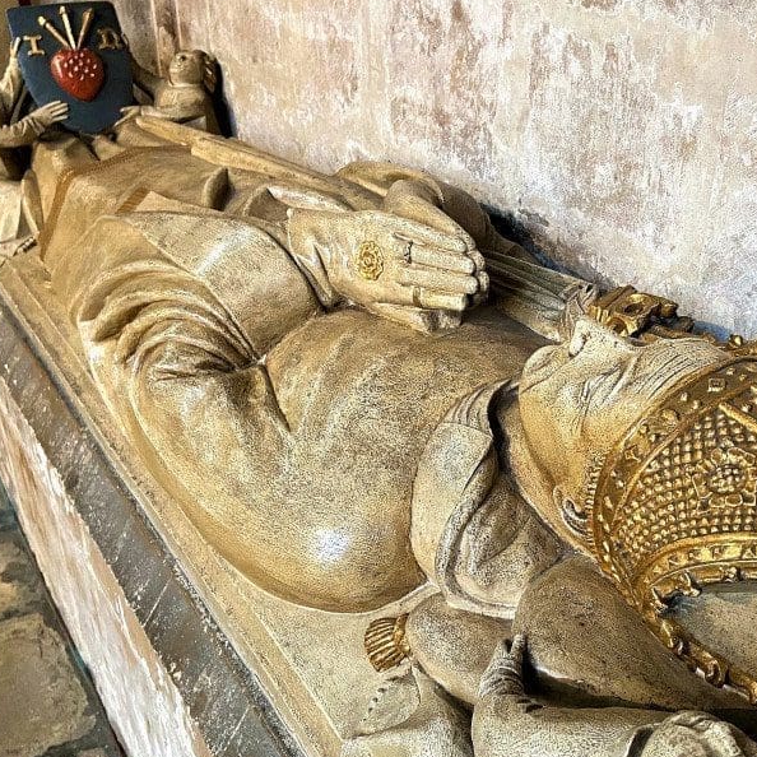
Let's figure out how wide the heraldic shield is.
26 centimeters.
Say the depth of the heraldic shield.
217 centimeters.
